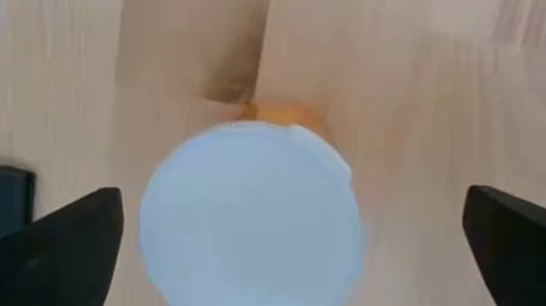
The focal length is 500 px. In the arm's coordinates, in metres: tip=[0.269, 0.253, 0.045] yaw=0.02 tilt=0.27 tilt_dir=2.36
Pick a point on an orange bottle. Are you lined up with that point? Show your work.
Orange bottle: at (246, 230)
Where the gripper would land: (292, 205)
Offset right in the picture: about -0.009 m
Offset up in the picture: about -0.003 m
Picture right, in the arm's axes = (cos(yaw), sin(yaw)) = (cos(0.02), sin(0.02)) = (1.000, 0.020)
Picture up, in the arm's axes = (-sin(yaw), cos(yaw)) = (-0.020, 1.000)
Move = offset right * picture right + offset up * picture up = -0.009 * (1.000, 0.020) + (-0.003) * (-0.020, 1.000) = (-0.009, -0.003) m
Goal = tip + move = (0.269, 0.253) + (-0.009, -0.003) = (0.260, 0.250) m
Distance to move = sqrt((-0.009)^2 + (-0.003)^2) = 0.009 m
Lined up (within 0.02 m)? 0.009 < 0.02, so yes
